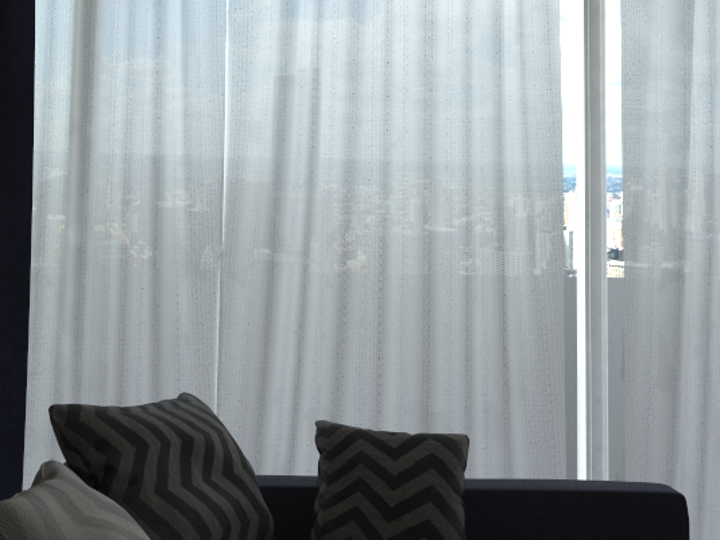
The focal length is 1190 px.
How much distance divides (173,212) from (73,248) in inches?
13.3

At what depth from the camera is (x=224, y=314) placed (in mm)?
3832

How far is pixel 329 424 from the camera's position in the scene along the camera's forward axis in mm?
3221

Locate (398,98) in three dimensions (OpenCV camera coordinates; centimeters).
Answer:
(13, -57, 391)

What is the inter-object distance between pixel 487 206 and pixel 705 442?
1.01 meters

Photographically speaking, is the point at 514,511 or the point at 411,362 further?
the point at 411,362

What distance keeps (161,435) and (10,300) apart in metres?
1.14

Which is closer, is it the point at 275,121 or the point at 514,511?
the point at 514,511

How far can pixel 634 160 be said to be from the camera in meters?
3.85

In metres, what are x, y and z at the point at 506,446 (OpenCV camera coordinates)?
(0.46, 0.55, 3.84)

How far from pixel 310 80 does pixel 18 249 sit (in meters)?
1.08

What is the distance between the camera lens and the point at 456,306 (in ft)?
12.8

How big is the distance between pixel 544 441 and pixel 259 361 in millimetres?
944

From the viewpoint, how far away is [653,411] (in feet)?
12.7

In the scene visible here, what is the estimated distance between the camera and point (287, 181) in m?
3.84

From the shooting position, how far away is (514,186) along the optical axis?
392cm

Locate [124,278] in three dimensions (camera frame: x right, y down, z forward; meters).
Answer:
(-0.75, 0.02, 3.81)

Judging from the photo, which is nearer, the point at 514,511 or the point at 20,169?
the point at 514,511

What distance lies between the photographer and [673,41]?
12.7ft

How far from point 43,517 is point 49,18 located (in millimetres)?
2367

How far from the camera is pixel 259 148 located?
3.89 m
